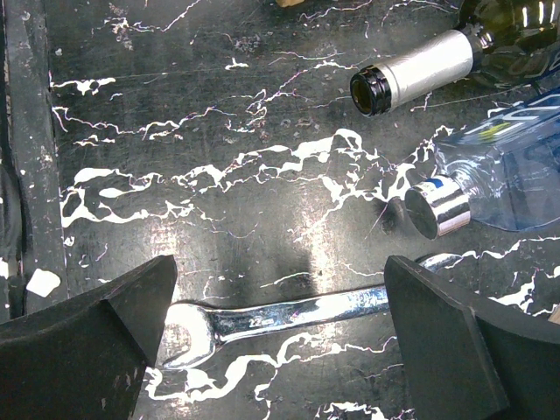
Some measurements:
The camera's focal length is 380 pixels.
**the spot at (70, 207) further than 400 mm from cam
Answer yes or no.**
no

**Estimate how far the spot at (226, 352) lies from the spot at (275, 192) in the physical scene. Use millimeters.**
115

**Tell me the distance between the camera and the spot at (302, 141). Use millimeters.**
275

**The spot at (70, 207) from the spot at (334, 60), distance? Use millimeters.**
216

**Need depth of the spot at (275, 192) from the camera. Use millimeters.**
271

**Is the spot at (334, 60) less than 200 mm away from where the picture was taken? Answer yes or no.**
no

